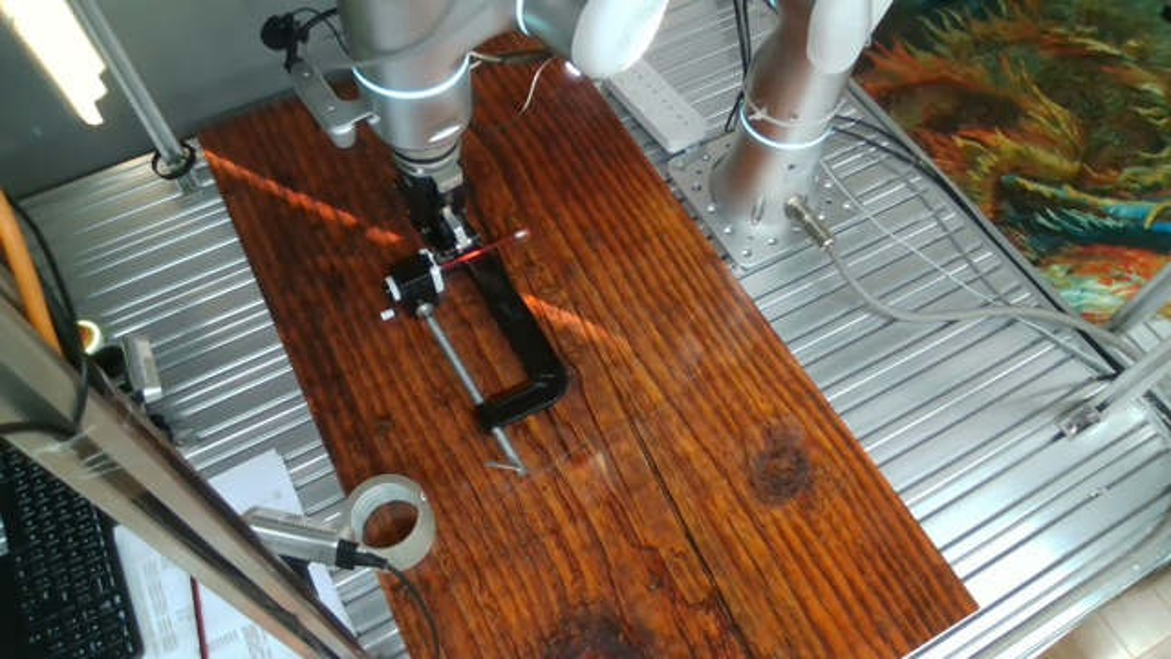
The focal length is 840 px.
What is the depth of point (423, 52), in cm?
66.4
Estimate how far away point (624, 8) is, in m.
0.640
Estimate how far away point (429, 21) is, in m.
0.641
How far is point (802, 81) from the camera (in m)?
1.011
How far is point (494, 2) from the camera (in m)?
0.665
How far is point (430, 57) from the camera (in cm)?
67.3
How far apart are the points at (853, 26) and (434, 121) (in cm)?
50.0
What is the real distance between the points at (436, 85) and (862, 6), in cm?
50.1
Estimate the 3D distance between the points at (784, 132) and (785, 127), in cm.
1.0
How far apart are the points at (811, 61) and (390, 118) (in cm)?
51.6
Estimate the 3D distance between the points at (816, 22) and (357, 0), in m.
0.525
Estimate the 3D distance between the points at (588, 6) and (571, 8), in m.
0.014
